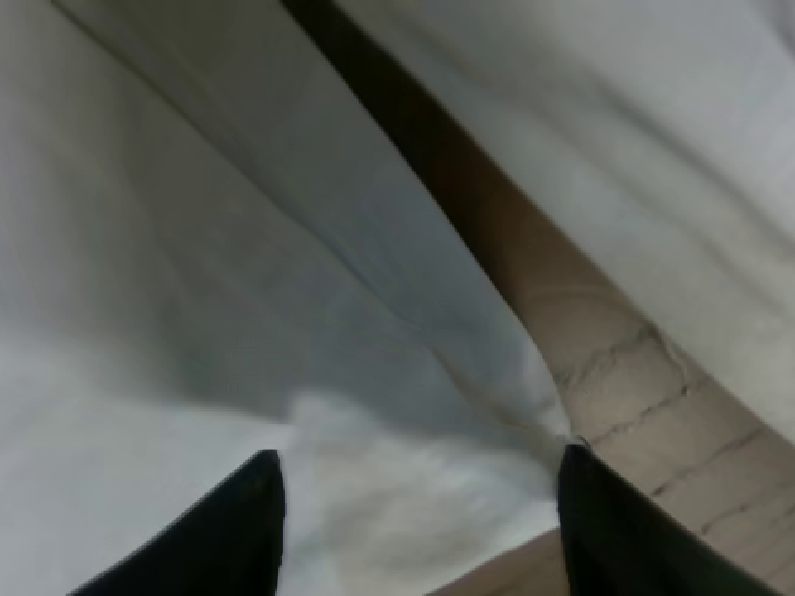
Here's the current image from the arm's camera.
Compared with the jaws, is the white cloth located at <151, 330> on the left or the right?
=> left
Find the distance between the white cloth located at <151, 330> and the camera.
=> 104mm
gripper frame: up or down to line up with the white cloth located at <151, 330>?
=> up
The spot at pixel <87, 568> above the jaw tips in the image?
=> no
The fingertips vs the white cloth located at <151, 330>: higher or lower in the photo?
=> lower
